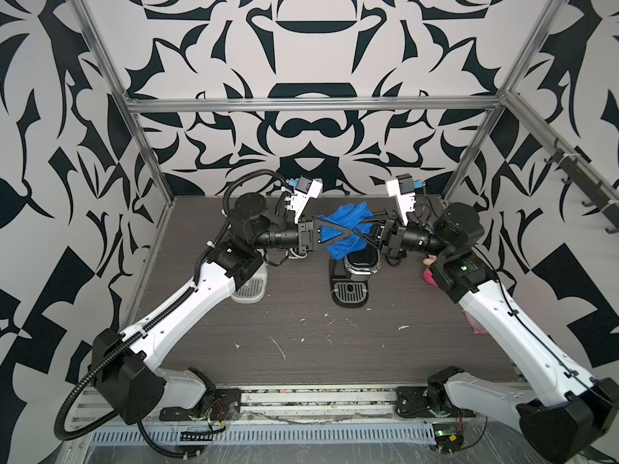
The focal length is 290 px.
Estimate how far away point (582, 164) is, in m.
0.67
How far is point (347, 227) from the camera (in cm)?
57.0
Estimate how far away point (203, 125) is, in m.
1.01
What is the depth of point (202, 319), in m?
0.50
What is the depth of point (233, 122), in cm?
100.8
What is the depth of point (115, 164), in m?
0.91
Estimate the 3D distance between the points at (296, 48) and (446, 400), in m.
0.97
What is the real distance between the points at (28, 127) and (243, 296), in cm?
65.6
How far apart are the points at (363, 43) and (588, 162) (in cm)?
62.1
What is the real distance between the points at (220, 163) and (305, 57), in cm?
48.5
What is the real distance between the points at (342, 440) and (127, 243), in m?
0.87
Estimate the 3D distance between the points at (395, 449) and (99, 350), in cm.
68.7
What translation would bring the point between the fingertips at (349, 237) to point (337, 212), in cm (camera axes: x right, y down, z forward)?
-2.4, -4.9, -1.4
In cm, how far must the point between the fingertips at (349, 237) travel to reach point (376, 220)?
6.5
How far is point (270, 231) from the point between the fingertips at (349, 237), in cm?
15.6
